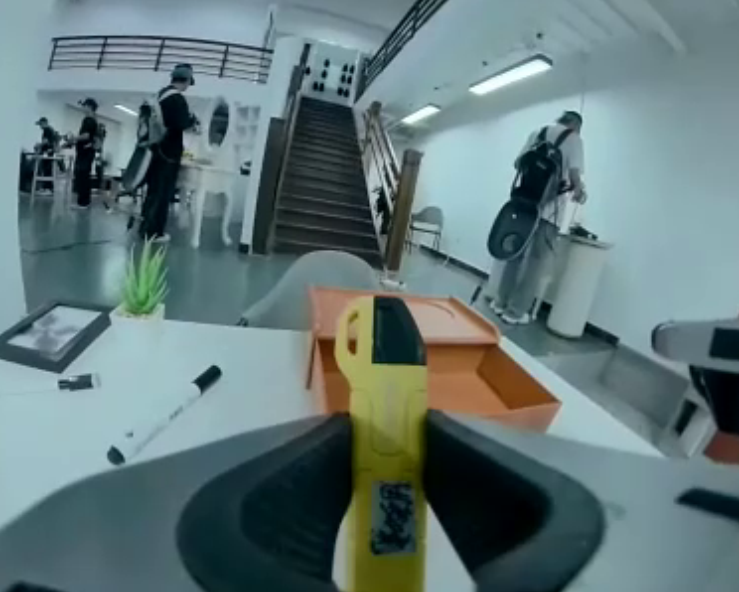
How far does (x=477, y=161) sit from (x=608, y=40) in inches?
91.00

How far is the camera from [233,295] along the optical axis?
76.93 inches

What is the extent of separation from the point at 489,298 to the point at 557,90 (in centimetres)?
245.1

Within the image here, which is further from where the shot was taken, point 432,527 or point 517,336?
point 517,336

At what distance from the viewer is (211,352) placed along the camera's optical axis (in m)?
0.365

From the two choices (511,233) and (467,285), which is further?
(467,285)

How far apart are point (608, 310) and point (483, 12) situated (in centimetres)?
286.6

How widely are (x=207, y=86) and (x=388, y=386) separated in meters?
7.434

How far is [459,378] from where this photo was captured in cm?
39.8

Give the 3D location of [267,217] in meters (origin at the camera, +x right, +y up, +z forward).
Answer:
(-0.997, 0.747, 2.771)

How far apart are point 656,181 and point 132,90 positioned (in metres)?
8.638

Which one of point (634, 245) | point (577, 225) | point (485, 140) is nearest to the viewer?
point (634, 245)

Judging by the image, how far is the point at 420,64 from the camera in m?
3.137

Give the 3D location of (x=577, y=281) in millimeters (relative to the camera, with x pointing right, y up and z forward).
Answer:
(1591, 88, 2010)

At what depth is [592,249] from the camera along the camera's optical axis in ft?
6.254

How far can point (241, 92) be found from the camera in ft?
17.324

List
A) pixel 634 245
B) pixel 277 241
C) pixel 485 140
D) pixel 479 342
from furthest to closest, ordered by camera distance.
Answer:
pixel 485 140, pixel 277 241, pixel 634 245, pixel 479 342

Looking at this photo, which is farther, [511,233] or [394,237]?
[394,237]

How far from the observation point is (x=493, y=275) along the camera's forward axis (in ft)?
9.042

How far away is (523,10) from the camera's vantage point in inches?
68.14

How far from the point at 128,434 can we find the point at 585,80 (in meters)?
3.791

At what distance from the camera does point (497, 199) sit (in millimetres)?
3486

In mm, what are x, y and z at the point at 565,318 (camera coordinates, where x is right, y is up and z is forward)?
(1538, -207, 2107)
